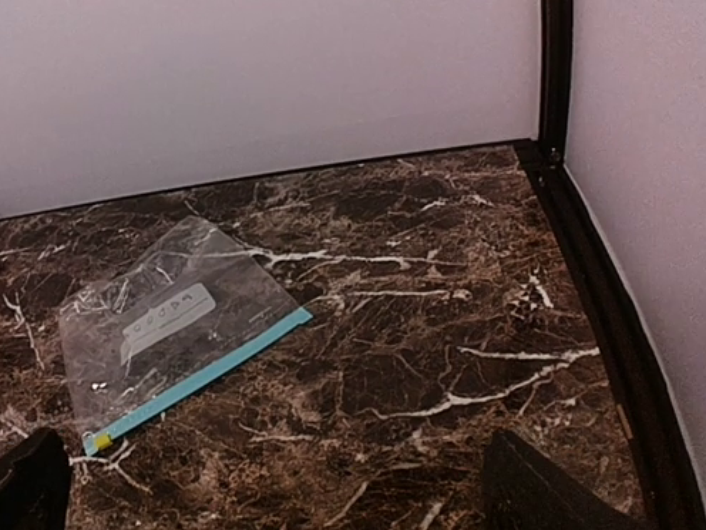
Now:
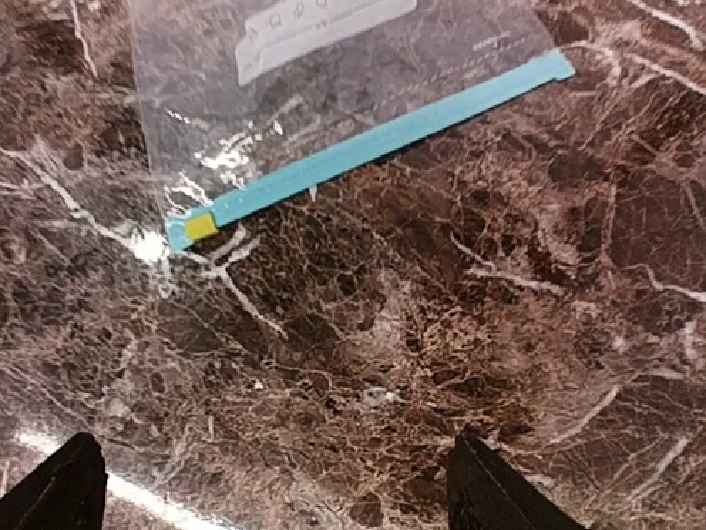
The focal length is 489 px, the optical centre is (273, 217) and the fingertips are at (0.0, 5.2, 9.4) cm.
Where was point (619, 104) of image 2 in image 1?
[343, 324]
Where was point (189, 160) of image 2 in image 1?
[97, 410]
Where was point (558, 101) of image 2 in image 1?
[302, 336]
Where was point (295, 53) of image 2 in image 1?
[149, 343]
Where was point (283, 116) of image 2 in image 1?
[147, 380]
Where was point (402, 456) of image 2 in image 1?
out of view
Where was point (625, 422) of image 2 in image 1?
[380, 502]
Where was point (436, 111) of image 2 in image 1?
[227, 360]
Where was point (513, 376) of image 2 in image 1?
[288, 491]
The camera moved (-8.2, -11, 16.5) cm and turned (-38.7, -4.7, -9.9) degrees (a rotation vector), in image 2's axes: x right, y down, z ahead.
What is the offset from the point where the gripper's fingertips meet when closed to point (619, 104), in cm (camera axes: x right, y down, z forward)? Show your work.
In image 1: (343, 324)
Lens distortion: too large to triangulate
Depth ≈ 20.8 cm
Right of the camera ≈ 18.2 cm
Down from the camera ≈ -5.9 cm
Offset = (right, down, depth) - fingertips = (18.2, -5.9, 20.8) - (0.0, 5.2, 9.4) = (18.2, -11.1, 11.4) cm
If I closed now, would that point be between the fingertips? no
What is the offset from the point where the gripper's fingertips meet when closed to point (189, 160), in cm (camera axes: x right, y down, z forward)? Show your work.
In image 1: (97, 410)
Lens distortion: too large to triangulate
Depth ≈ 25.5 cm
Right of the camera = (x - centre x) × depth / focal length = (189 - 273) × 25.5 / 489 = -4.4 cm
Down from the camera = (y - centre y) × depth / focal length = (160 - 217) × 25.5 / 489 = -3.0 cm
Offset = (right, down, depth) - fingertips = (-4.4, -3.0, 25.5) - (0.0, 5.2, 9.4) = (-4.4, -8.2, 16.1) cm
If I closed now, would that point be between the fingertips? no
